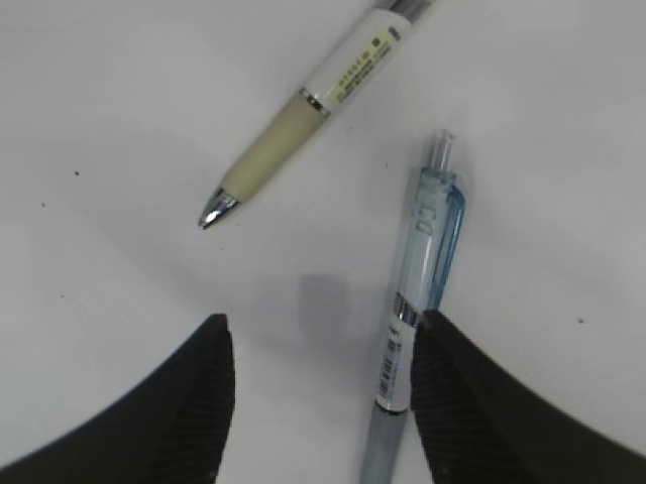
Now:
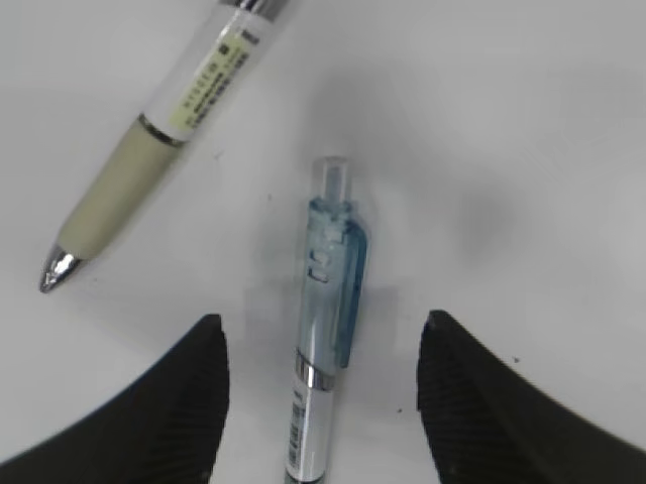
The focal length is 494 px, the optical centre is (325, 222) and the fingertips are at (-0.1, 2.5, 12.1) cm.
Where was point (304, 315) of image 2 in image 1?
[407, 263]
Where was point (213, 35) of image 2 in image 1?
[369, 30]
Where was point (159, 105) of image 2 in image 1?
[317, 81]
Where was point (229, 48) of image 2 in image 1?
[380, 41]
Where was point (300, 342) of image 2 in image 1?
[401, 285]
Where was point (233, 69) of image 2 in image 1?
[379, 58]
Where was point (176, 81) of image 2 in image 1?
[331, 64]
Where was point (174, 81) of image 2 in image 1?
[330, 63]
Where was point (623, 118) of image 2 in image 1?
out of view
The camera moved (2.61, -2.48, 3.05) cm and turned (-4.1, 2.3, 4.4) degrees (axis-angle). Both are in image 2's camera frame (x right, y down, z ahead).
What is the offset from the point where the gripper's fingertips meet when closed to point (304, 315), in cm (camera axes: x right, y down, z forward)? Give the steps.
Same point in image 1: (407, 263)
Lens distortion: small
Without the rotation = (407, 263) rotated by (4.1, -2.3, -4.4) degrees = (388, 222)
Disparity in y = 222 - 315 = -93 px
Pixels from centre = 222 - 222 = 0 px
Depth = (focal length × move down - pixels from centre × move ahead) / disparity = (494 × (-2.48) - 0 × 3.05) / (-93) = (-1225.12 - 0) / (-93) = -1225.12 / (-93) = 13.2 cm
Right of the camera = (x - centre x) × depth / focal length = (304 - 325) × 13.2 / 494 = -0.6 cm
Down from the camera = (y - centre y) × depth / focal length = (315 - 222) × 13.2 / 494 = 2.5 cm
Offset = (right, down, depth) - fingertips = (-0.6, 2.5, 13.2) - (-0.1, 2.5, 12.1) = (-0.5, 0.0, 1.1) cm
Between the fingers? maybe
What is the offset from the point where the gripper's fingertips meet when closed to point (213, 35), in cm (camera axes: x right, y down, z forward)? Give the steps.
Same point in image 1: (369, 30)
Lens distortion: small
Without the rotation = (369, 30) rotated by (4.1, -2.3, -4.4) degrees = (333, -14)
Disparity in x = 333 - 213 = 120 px
Pixels from centre = 333 - 325 = 8 px
Depth = (focal length × move right - pixels from centre × move ahead) / disparity = (494 × 2.61 - 8 × 3.05) / 120 = (1289.34 - 24.4) / 120 = 1264.94 / 120 = 10.5 cm
Right of the camera = (x - centre x) × depth / focal length = (213 - 325) × 10.5 / 494 = -2.4 cm
Down from the camera = (y - centre y) × depth / focal length = (35 - 222) × 10.5 / 494 = -4.0 cm
Offset = (right, down, depth) - fingertips = (-2.4, -4.0, 10.5) - (-0.1, 2.5, 12.1) = (-2.3, -6.5, -1.6) cm
Between the fingers? no
